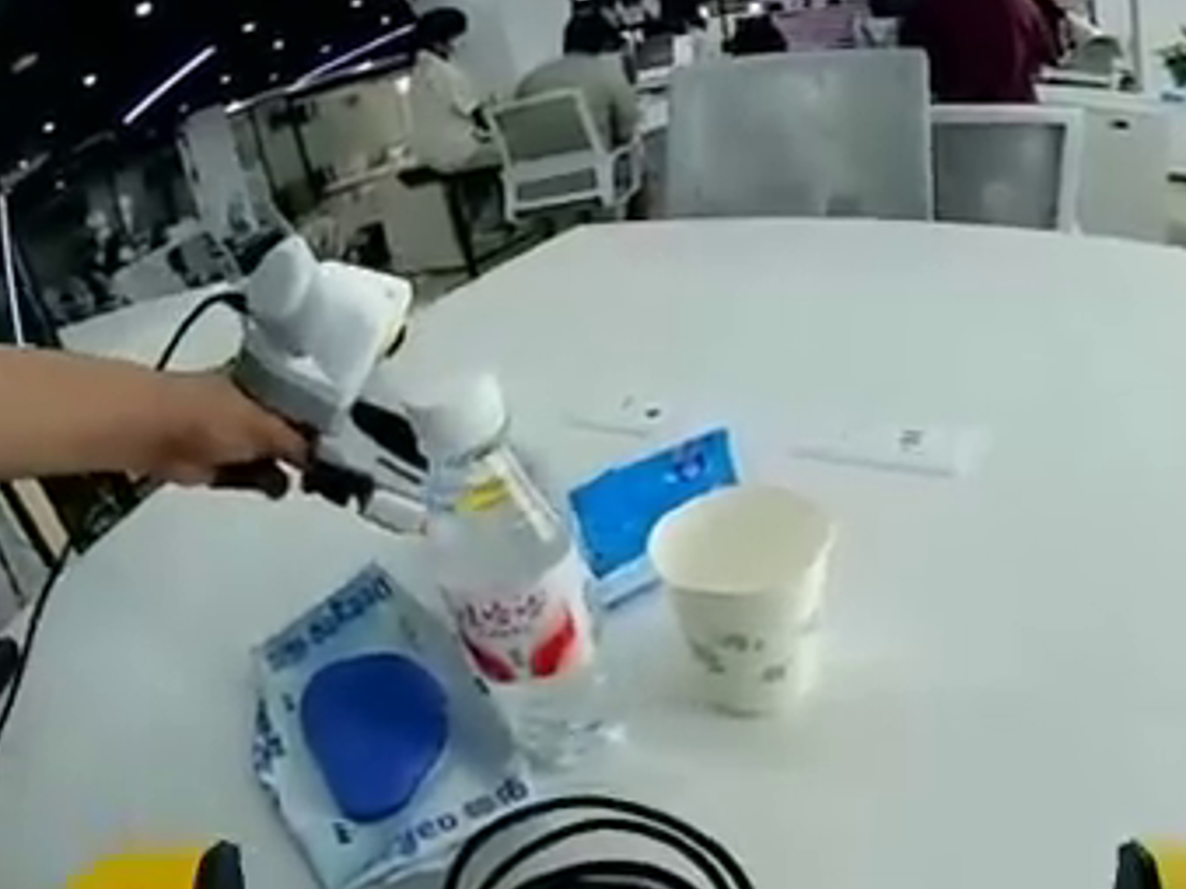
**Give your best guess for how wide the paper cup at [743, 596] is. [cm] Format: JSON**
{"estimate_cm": 6.4}

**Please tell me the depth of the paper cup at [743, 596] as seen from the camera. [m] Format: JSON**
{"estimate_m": 0.281}

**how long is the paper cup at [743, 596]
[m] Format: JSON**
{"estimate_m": 0.095}

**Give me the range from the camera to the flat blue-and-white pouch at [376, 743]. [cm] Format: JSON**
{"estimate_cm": 34.1}

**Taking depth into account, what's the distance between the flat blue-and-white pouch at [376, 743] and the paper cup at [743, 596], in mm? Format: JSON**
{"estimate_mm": 201}

